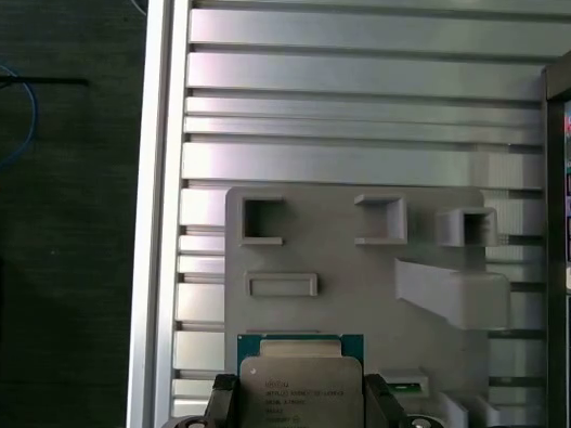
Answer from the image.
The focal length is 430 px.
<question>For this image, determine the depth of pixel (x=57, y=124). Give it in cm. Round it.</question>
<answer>121</answer>
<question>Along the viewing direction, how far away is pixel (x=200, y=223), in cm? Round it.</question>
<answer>36</answer>
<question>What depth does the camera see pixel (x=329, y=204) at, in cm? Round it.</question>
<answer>36</answer>
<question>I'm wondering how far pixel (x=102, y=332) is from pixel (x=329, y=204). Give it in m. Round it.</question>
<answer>1.04</answer>
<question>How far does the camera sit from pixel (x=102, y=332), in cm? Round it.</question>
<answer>118</answer>
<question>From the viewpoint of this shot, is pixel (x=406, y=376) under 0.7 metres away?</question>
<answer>Yes.</answer>
